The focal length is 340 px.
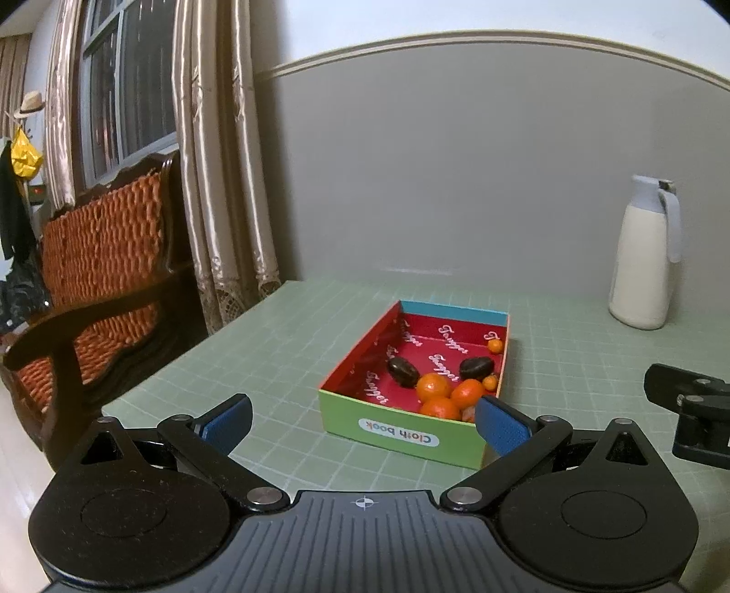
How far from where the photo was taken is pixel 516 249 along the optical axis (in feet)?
2.172

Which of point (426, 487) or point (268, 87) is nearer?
point (426, 487)

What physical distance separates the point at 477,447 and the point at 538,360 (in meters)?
0.234

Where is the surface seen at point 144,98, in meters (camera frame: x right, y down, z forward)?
(-1.061, -1.045, 1.135)

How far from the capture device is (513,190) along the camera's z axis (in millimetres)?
618

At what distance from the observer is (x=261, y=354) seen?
51.9 centimetres

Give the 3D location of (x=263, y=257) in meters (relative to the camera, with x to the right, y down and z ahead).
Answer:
(-0.257, -0.146, 0.828)

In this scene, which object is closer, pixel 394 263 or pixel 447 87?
pixel 447 87

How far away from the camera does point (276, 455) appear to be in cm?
32.6

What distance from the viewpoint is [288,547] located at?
47mm

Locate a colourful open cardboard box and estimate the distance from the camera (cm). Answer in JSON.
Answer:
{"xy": [402, 431], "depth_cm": 30.6}

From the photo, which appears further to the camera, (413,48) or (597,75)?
(413,48)

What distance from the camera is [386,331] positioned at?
19.32 inches

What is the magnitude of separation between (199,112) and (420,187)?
550mm

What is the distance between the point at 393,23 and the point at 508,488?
0.856 meters

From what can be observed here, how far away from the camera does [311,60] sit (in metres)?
0.653

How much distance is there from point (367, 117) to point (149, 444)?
0.765 metres

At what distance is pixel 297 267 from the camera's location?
0.902 meters
